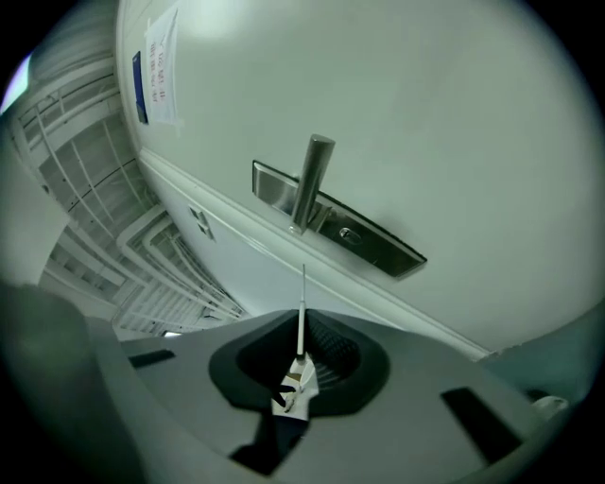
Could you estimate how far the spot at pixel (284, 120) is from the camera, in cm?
15.4 centimetres
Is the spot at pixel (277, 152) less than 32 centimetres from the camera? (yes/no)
yes
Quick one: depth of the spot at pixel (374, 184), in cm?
16.4 centimetres
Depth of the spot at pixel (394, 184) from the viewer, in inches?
5.9 inches
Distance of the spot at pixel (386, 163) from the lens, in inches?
5.5 inches
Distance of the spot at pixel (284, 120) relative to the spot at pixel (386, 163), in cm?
14.0 centimetres
